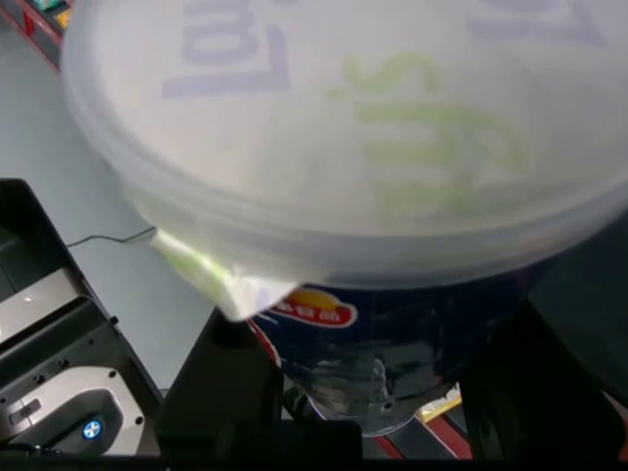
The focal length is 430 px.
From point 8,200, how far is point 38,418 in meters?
0.29

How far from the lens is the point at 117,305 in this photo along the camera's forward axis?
1.46m

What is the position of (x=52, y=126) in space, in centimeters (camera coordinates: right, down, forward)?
(-114.9, -48.1, 192.3)

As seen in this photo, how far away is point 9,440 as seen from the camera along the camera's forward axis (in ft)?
1.37

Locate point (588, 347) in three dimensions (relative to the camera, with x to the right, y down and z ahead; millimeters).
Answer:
(160, 65, 245)

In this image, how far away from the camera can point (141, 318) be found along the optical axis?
1418 mm

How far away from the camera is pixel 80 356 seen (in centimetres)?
46.5

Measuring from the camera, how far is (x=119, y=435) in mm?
413

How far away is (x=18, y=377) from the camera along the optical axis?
1.489 feet

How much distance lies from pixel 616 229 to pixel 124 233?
5.104 ft

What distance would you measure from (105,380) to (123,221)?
1262mm

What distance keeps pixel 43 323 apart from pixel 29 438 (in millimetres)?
113

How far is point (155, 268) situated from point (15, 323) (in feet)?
3.45

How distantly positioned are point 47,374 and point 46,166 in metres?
1.65

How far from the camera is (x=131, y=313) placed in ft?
4.71

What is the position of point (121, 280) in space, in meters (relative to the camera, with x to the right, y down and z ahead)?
(-0.668, 0.157, 1.506)

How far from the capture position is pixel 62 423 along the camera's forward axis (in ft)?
1.42

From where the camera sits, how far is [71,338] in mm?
473
